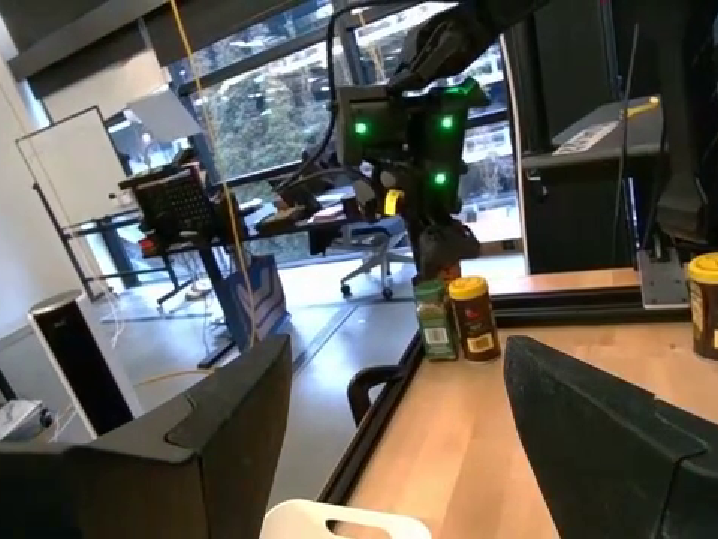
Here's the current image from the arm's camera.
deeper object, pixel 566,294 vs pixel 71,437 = Pixel 71,437.
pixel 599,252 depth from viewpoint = 107.7 centimetres.
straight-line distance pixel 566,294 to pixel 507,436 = 29.2 centimetres.
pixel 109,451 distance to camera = 4.1 centimetres.
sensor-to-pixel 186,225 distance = 237.0 centimetres.
